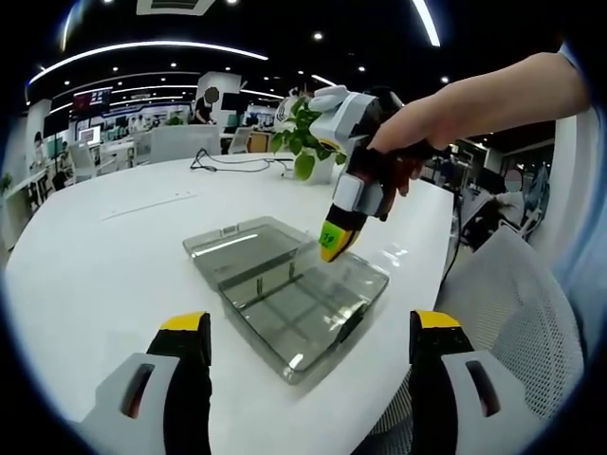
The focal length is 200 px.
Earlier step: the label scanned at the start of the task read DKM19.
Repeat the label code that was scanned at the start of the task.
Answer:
The scanned label code was DKM19.
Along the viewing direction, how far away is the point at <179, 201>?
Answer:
42.5cm from the camera.
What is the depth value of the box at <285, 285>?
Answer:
25.2cm, roughly.
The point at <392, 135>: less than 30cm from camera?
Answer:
Yes
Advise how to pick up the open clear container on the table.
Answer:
Close the lid, then grip its sides gently.
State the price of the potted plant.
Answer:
Can't tell from the photo.
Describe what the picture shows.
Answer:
A hand holds a black and white device with a yellow and green tip over an open, see-through compartment box on a white table in an office.
